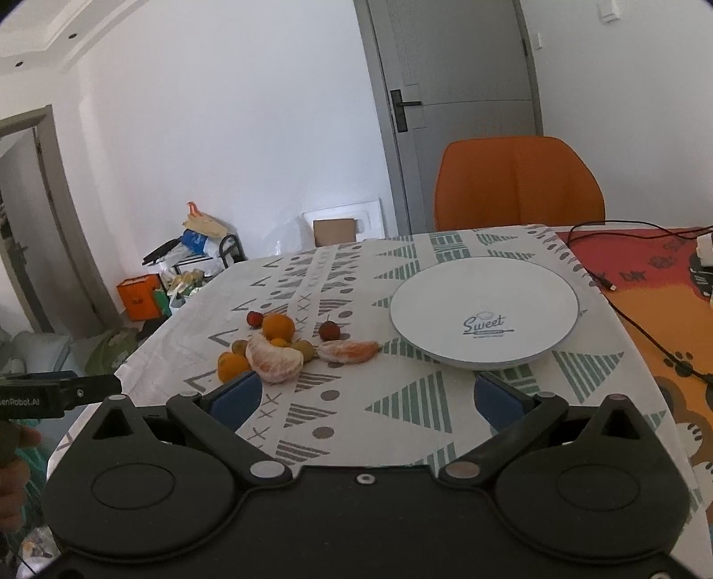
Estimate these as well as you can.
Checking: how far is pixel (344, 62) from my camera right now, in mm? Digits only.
1413
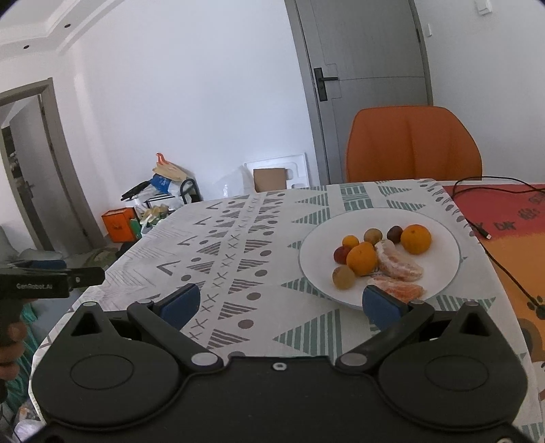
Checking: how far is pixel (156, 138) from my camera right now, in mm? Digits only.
1863
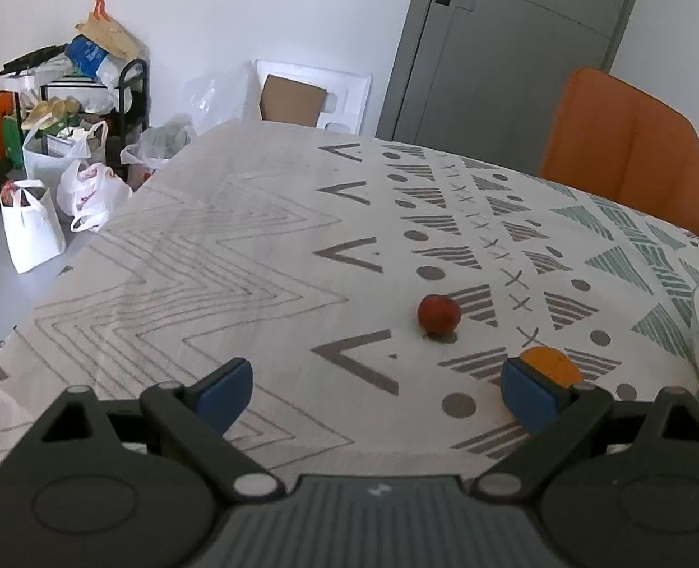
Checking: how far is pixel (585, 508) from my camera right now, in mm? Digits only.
49
